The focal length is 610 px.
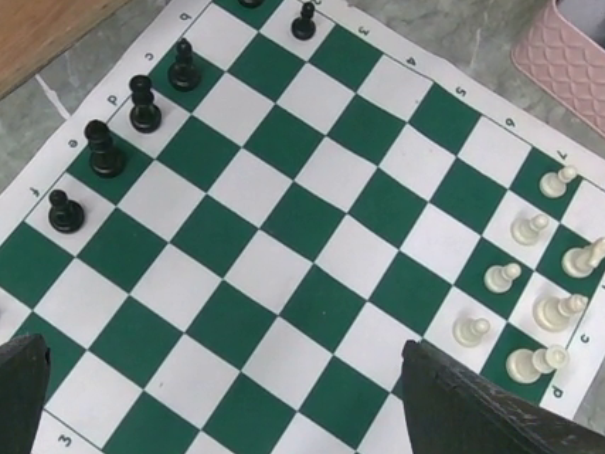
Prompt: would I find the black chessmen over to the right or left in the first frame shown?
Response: left

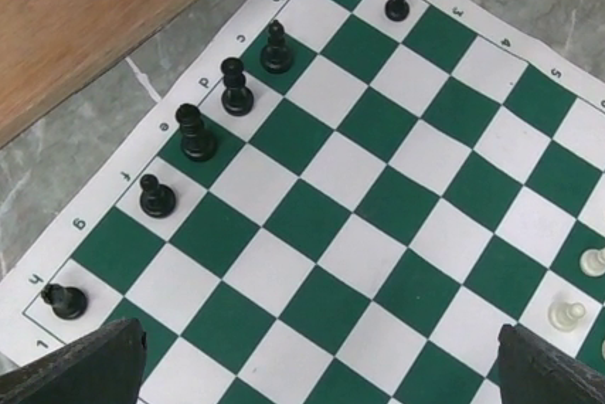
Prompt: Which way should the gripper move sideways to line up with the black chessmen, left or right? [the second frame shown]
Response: left

